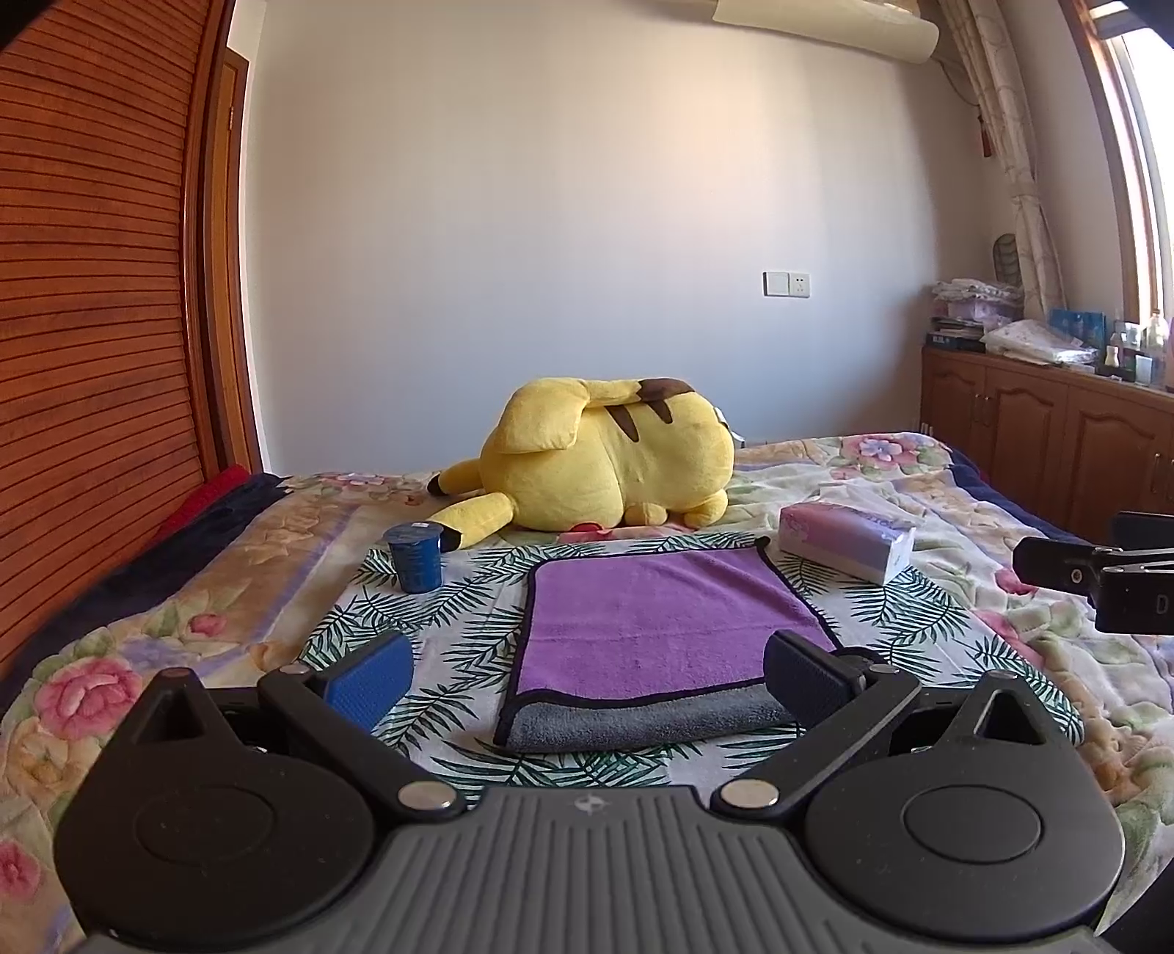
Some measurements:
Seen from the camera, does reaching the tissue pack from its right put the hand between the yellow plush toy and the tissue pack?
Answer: no
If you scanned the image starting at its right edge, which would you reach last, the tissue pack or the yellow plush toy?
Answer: the yellow plush toy
